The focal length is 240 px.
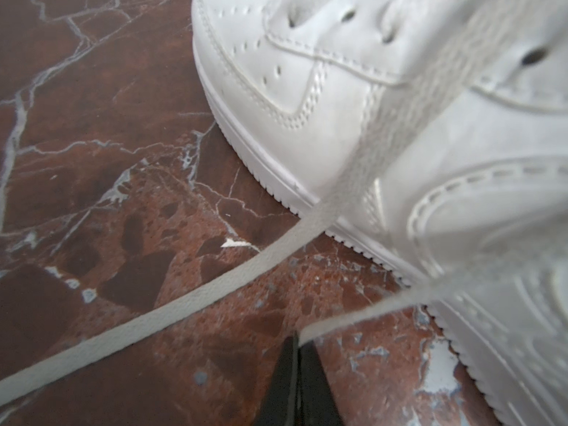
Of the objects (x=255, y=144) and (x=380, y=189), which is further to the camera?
(x=255, y=144)

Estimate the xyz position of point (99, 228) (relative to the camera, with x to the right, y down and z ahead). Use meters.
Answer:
(-0.086, 0.007, 0.121)

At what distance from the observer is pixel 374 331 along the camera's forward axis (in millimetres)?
101

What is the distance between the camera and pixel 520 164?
0.123 ft

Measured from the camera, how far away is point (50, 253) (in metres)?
0.118

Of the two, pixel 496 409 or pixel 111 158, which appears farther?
pixel 111 158

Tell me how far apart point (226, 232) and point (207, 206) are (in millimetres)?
16

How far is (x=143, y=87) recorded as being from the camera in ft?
0.491

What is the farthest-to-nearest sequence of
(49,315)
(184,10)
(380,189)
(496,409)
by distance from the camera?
(184,10) > (49,315) > (496,409) > (380,189)

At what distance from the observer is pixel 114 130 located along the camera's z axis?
140mm

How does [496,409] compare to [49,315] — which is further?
[49,315]

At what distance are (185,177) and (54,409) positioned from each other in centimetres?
9.8

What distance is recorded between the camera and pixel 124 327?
10.3 centimetres

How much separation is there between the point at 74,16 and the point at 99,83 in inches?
2.53

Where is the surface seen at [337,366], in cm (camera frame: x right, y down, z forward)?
(2.2, 5.7, 9.8)

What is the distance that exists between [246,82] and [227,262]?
0.230 ft

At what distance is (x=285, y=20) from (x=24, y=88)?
17.4cm

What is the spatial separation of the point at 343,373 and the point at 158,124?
14.7 centimetres

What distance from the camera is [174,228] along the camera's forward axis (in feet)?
0.393

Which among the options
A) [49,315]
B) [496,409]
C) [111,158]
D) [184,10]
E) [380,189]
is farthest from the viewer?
[184,10]

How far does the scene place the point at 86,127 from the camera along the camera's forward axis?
141 millimetres

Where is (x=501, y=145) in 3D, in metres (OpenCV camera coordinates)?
(0.037, -0.011, 0.039)

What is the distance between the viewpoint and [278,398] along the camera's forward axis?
6.5 centimetres
